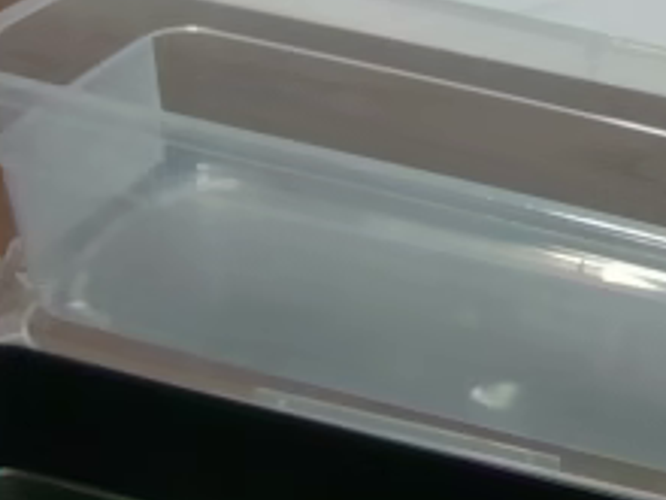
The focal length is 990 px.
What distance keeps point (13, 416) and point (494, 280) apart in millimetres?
144

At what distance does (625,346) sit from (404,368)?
7.7 cm

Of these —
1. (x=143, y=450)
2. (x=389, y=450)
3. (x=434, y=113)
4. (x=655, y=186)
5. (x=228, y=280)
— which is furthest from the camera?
(x=434, y=113)

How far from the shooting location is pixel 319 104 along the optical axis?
1.400 feet

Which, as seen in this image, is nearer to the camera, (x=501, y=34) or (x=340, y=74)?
(x=501, y=34)

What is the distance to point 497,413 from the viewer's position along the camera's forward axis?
1.089 feet

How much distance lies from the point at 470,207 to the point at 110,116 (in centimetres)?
11.1

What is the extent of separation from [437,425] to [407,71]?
5.80 inches

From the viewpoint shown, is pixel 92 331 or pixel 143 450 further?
pixel 92 331

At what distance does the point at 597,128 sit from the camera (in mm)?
381

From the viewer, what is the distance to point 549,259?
0.287 m

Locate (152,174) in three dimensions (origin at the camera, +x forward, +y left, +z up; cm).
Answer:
(33.2, 5.4, 2.4)

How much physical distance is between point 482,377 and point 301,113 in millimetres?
158

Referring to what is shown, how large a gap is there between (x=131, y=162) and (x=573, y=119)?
0.541 ft

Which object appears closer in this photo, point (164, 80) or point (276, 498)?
point (276, 498)

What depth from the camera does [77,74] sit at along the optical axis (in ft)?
1.275

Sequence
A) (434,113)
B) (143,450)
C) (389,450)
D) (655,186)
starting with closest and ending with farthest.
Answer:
1. (389,450)
2. (143,450)
3. (655,186)
4. (434,113)

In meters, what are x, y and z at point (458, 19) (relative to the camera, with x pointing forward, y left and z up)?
(0.389, -0.050, 0.091)

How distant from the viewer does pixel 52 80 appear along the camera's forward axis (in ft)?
1.230

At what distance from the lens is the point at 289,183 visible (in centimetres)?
31.1

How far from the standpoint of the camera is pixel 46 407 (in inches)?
12.26

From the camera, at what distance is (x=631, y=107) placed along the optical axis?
1.213 ft

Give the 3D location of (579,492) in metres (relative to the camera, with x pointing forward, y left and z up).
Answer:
(0.261, -0.066, -0.066)
